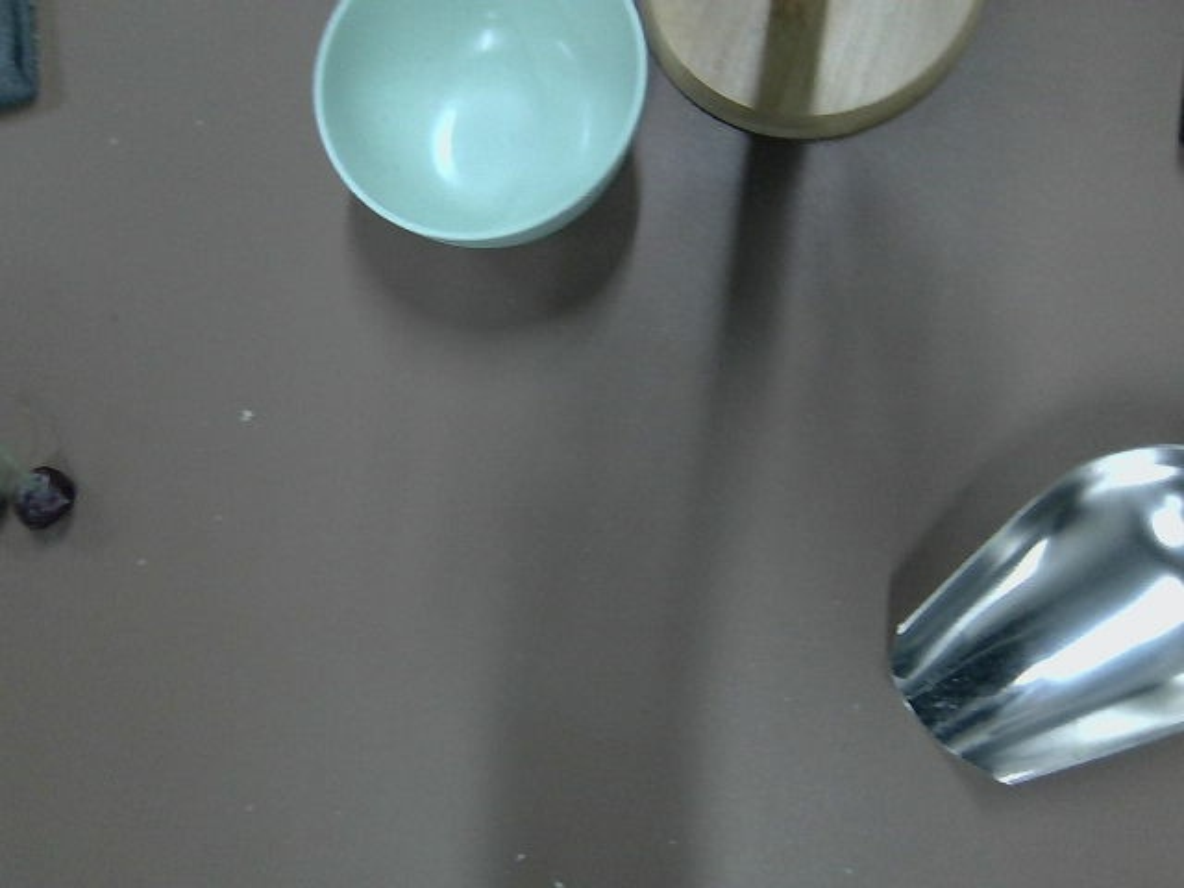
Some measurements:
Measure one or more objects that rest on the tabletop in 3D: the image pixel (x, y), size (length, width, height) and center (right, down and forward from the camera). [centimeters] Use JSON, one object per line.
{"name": "dark purple ball", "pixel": [45, 494], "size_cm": [2.6, 2.2, 1.5], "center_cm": [-25.2, 2.5, 39.7]}

